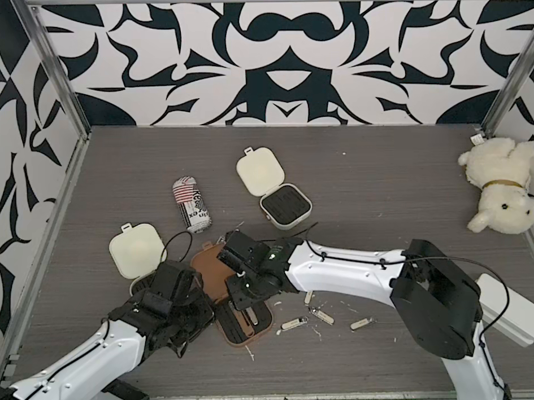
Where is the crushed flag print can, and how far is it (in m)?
(197, 215), 1.000 m
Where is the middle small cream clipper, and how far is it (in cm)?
(329, 319), 88.0 cm
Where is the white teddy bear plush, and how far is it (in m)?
(501, 167), 1.030 m
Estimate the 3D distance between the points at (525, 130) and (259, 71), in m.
0.712
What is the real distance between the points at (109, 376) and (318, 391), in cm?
41.7
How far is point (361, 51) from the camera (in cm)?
109.4
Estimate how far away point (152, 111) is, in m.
1.226
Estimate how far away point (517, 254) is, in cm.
98.1
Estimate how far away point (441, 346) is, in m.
0.517
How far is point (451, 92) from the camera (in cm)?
119.0
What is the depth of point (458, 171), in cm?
112.5
